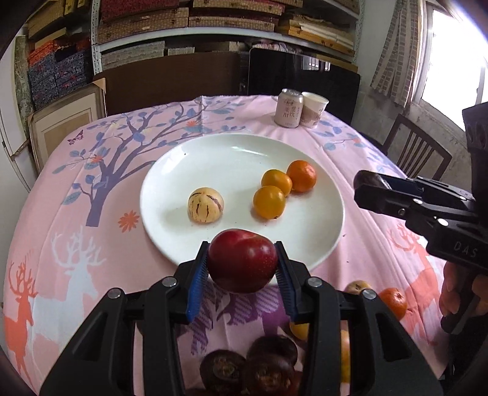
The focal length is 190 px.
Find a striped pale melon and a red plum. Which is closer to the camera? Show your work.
Striped pale melon: at (205, 205), depth ≈ 19.5 cm
Red plum: at (242, 262), depth ≈ 9.6 cm
Comparison: 9.6 < 19.5
Closer: red plum
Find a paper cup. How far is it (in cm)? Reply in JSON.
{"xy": [314, 109], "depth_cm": 40.6}
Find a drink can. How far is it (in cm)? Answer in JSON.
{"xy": [288, 107], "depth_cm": 39.9}
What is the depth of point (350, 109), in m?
1.244
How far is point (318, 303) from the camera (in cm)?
6.2
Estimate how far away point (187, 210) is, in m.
0.224
